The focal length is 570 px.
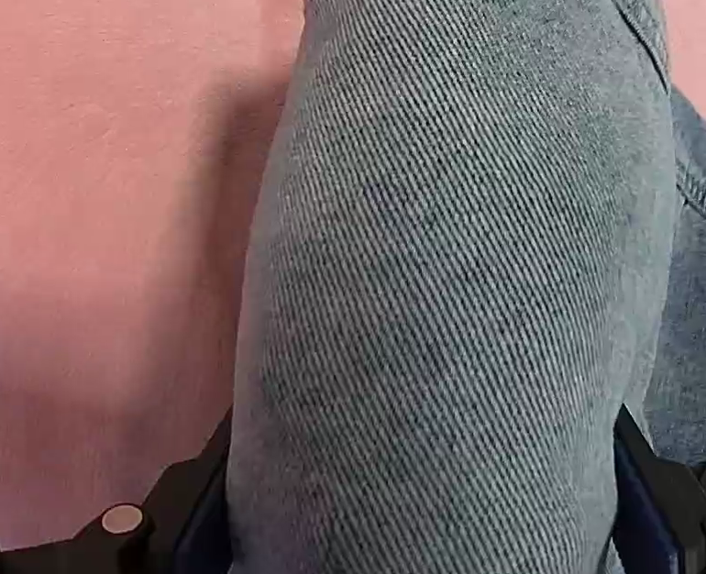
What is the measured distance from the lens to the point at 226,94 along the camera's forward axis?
166 millimetres

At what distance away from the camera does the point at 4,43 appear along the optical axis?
13.1 cm

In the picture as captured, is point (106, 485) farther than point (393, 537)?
Yes

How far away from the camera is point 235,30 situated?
167mm

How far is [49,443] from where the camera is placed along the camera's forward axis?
13.5 centimetres

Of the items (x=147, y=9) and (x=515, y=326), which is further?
(x=147, y=9)

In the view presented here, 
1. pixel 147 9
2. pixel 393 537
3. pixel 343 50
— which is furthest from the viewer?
pixel 147 9

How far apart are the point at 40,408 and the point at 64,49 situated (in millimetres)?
101

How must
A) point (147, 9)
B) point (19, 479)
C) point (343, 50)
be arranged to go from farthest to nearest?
point (147, 9)
point (19, 479)
point (343, 50)

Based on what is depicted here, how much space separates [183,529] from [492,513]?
0.045 meters

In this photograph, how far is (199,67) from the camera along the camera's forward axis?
0.530 feet

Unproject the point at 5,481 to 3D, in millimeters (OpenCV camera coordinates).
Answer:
(-97, 53, 128)

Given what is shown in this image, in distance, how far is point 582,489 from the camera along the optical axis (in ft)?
0.247

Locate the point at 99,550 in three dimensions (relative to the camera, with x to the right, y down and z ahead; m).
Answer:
(-0.036, 0.037, 0.068)

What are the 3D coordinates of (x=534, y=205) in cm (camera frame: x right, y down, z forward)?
(2.6, -1.1, 7.7)

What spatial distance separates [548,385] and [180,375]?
0.111 meters

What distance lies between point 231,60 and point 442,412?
0.452ft

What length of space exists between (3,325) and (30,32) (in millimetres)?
84

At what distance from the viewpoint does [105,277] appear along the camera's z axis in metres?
0.145

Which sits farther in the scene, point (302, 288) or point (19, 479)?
point (19, 479)

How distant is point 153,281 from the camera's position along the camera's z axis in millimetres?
152

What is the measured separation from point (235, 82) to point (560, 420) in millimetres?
140

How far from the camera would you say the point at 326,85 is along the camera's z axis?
0.091 metres
